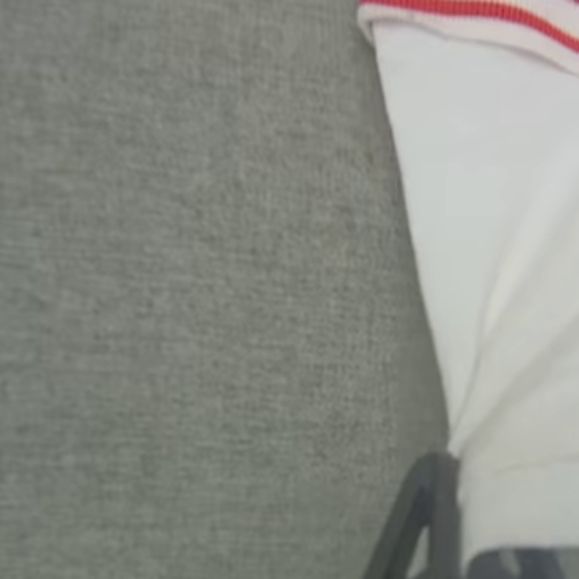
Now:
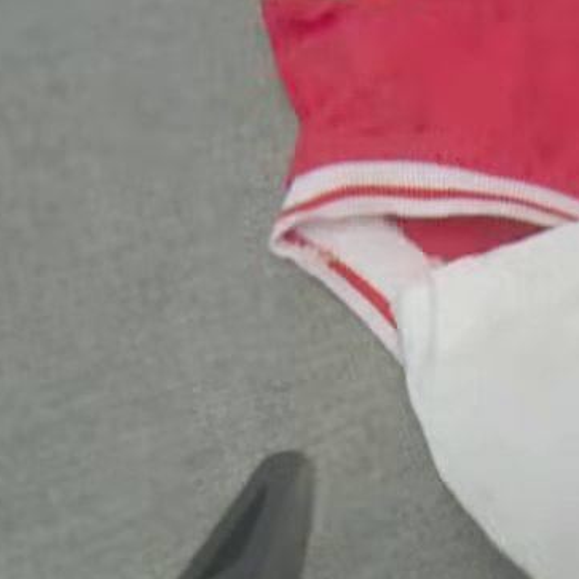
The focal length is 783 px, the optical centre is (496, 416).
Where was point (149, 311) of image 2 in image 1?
out of view
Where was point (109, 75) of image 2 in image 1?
out of view
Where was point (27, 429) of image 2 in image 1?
out of view
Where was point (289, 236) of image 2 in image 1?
out of view
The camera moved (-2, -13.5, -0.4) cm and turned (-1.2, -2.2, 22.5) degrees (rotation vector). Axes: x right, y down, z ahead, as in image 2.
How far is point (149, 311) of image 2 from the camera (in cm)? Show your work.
Same point in image 1: out of view, so can't triangulate
Estimated depth ≈ 18.4 cm
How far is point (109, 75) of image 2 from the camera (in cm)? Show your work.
Same point in image 1: out of view, so can't triangulate
Estimated depth ≈ 20.9 cm
